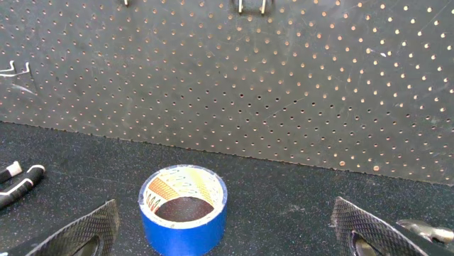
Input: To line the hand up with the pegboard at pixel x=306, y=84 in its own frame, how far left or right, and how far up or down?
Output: Right by 0.107 m; down by 0.022 m
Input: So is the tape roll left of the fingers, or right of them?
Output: Left
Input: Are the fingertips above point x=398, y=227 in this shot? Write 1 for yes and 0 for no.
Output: 1
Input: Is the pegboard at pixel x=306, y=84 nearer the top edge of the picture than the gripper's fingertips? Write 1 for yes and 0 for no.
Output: 1
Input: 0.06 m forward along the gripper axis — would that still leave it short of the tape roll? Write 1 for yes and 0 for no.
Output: 1
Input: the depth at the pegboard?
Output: 0.320 m
